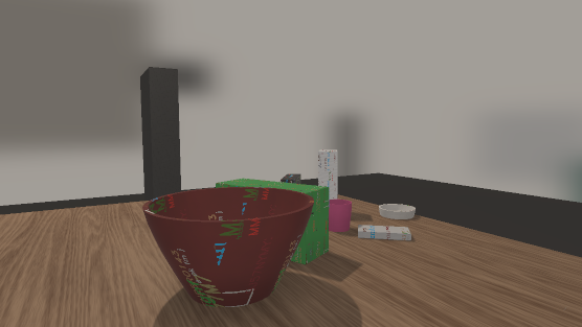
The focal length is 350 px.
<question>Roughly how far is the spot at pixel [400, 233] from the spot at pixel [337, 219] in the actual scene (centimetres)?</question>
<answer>10.0 centimeters</answer>
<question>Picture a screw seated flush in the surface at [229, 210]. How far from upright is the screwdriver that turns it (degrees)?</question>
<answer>68 deg</answer>
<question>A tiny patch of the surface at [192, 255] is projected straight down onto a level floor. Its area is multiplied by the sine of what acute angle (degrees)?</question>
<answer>23 deg</answer>
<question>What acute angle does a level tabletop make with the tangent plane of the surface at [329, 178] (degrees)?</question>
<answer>90 deg</answer>
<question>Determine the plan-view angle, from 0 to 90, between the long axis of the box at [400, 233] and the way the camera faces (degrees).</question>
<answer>79 deg</answer>
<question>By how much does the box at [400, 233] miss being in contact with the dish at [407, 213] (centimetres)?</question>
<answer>9.0 centimeters</answer>
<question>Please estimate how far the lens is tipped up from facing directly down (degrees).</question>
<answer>85 deg</answer>
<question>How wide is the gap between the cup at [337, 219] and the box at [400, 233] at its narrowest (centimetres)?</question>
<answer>1.5 centimeters</answer>
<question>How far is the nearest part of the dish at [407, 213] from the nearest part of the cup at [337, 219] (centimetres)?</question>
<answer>10.1 centimeters</answer>
